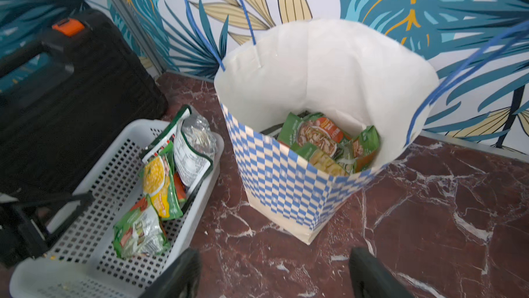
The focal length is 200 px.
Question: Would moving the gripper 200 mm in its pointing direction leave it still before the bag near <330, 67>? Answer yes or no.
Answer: Yes.

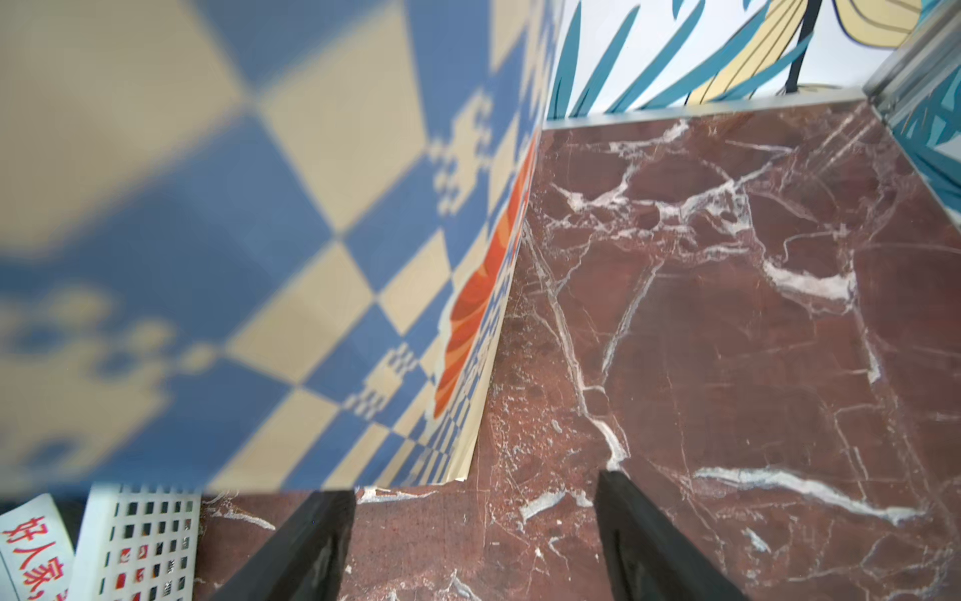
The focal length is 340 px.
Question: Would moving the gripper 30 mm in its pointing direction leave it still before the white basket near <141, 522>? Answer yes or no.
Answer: Yes.

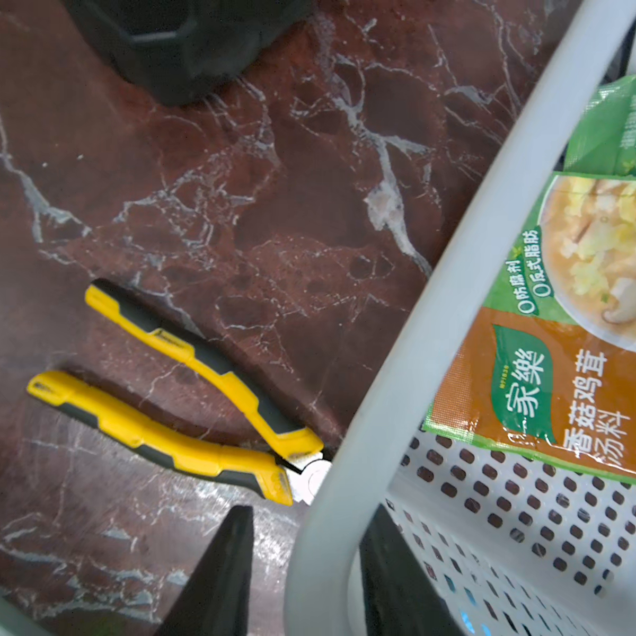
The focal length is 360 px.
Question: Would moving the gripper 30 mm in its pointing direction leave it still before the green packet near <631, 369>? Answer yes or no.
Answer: Yes.

